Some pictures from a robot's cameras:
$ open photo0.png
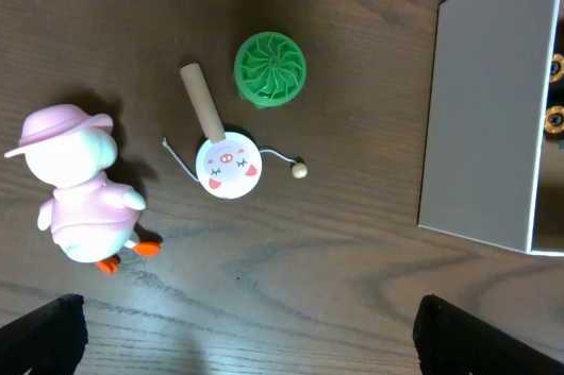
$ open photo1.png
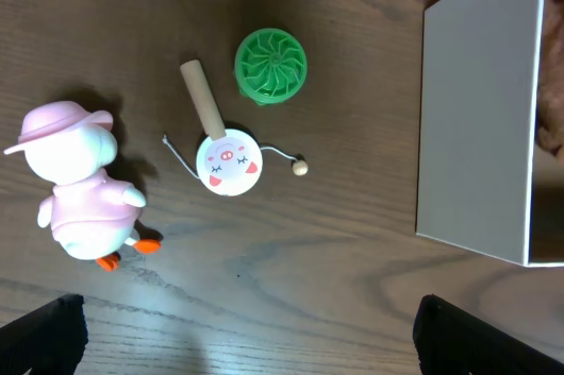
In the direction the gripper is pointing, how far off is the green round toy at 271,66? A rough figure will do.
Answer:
Around 18 centimeters.
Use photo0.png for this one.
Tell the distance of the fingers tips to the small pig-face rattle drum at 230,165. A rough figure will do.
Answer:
Around 17 centimeters.
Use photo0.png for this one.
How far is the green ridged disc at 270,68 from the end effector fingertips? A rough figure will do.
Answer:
Around 19 centimeters.
